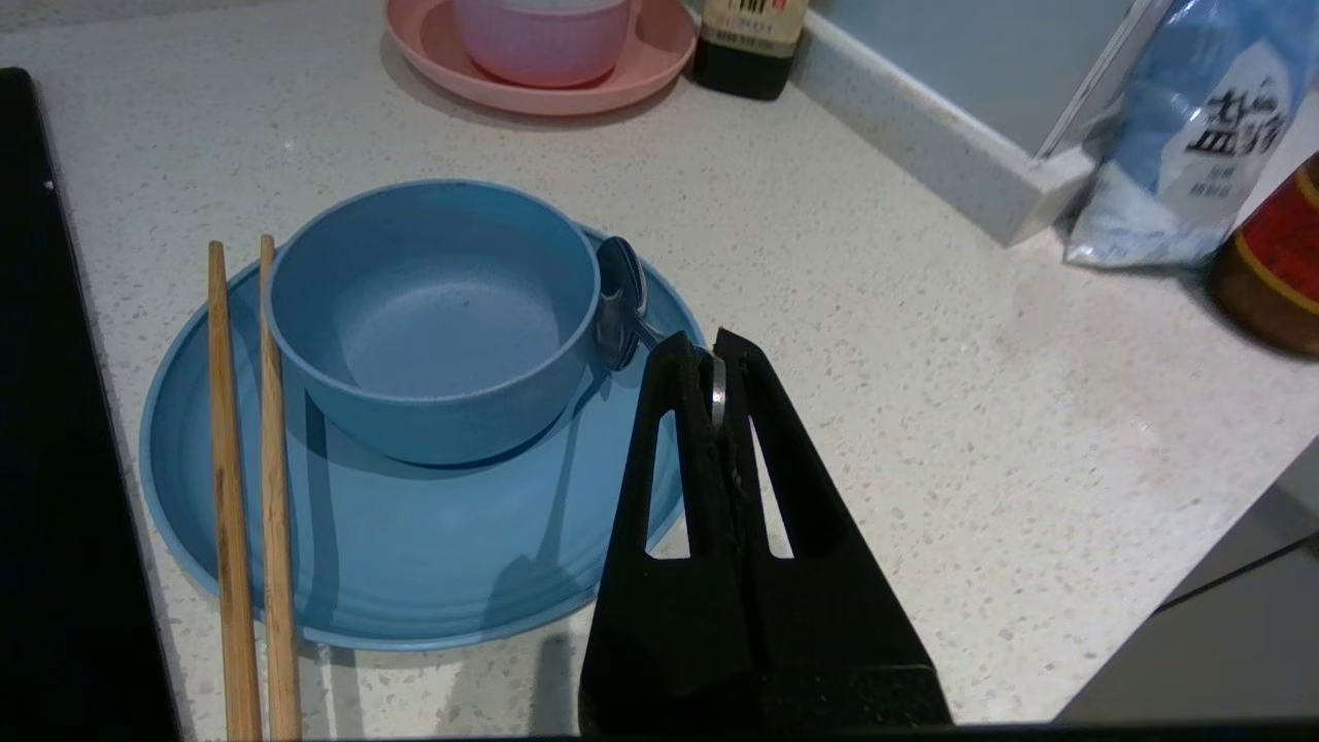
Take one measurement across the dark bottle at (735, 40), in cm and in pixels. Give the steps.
True size ≈ 5.8 cm
Edge pixels: (699, 34), (794, 52)
Size in the image = sqrt((794 - 699)^2 + (52 - 34)^2) = 97 px
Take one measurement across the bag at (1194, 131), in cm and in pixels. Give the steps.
True size ≈ 7.8 cm
Edge pixels: (1124, 104), (1270, 161)
Size in the image = sqrt((1270 - 1124)^2 + (161 - 104)^2) = 157 px
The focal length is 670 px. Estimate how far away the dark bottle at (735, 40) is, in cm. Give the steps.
Distance = focal length * true size / size in the image = 670 * 5.8 / 97 = 40.1 cm
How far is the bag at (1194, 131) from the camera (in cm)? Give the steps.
Distance = focal length * true size / size in the image = 670 * 7.8 / 157 = 33.3 cm
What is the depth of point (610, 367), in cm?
25.8
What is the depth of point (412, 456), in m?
0.22
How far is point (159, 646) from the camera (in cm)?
20.1
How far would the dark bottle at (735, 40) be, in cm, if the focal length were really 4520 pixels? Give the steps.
Distance = focal length * true size / size in the image = 4520 * 5.8 / 97 = 270.3 cm
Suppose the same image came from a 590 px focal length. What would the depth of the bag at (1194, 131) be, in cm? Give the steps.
Distance = focal length * true size / size in the image = 590 * 7.8 / 157 = 29.3 cm
